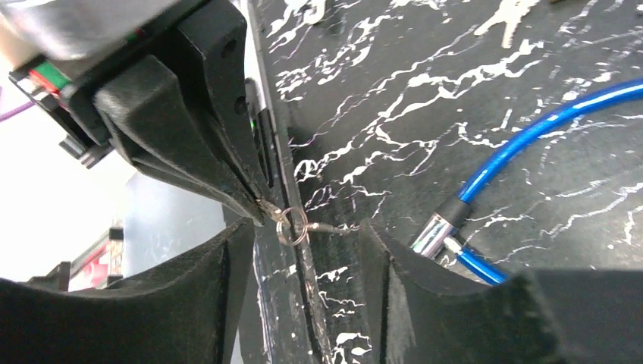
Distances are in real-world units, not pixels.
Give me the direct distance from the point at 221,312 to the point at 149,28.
around 8.6 centimeters
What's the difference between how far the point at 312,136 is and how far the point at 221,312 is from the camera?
around 32.0 centimeters
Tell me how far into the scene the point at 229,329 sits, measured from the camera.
around 10.5 centimeters
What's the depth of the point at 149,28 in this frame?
around 9.5 centimeters
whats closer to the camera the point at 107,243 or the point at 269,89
the point at 269,89
